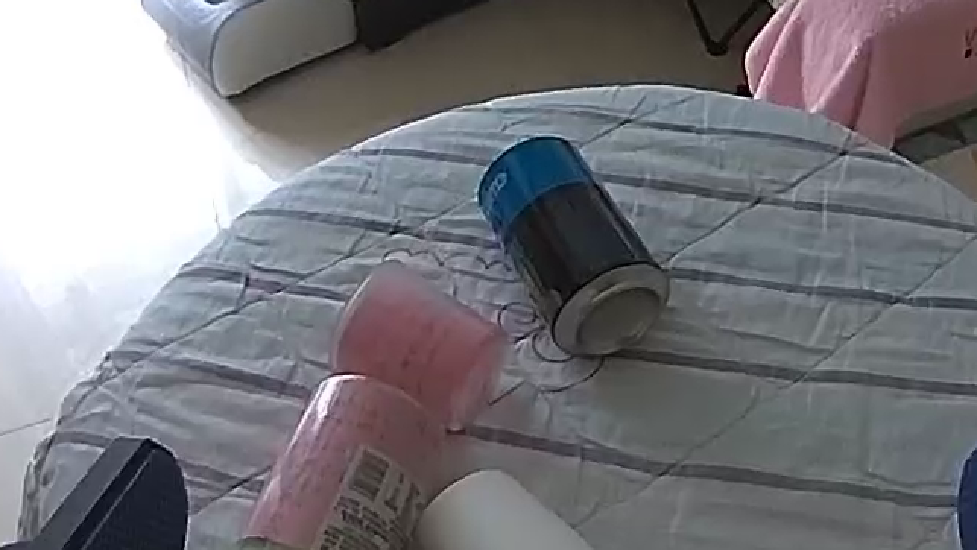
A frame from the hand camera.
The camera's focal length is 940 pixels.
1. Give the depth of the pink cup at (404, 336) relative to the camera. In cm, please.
About 43.0 cm.
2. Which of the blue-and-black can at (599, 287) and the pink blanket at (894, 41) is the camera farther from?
The pink blanket.
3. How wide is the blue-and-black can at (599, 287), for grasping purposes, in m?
About 0.061 m.
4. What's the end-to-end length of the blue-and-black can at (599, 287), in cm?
About 12.6 cm.
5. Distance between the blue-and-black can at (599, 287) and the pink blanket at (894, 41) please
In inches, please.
About 28.2 in.
